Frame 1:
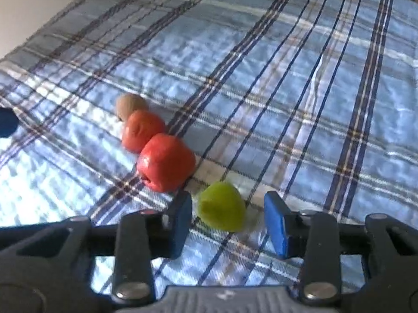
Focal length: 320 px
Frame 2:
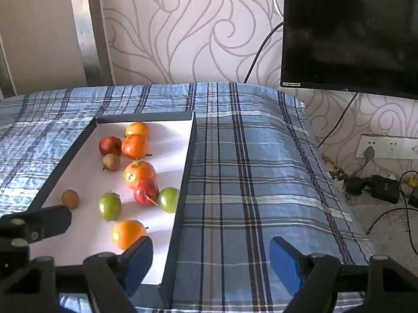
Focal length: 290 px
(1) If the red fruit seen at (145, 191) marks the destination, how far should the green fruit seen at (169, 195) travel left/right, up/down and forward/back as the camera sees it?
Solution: Left: 26 millimeters, up: 3 millimeters, forward: 1 millimeter.
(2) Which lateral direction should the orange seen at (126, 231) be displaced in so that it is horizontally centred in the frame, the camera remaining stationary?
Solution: Right.
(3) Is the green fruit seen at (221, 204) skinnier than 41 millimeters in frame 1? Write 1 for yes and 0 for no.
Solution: 1
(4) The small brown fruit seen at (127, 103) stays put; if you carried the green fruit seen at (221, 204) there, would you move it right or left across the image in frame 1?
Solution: Left.
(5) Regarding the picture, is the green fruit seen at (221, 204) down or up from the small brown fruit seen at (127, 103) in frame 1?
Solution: Down.
